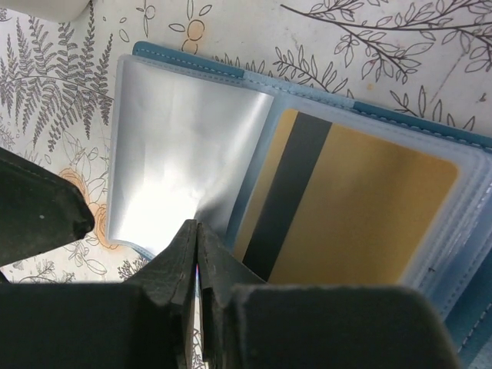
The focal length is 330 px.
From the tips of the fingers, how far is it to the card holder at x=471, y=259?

Approximately 0.096m.

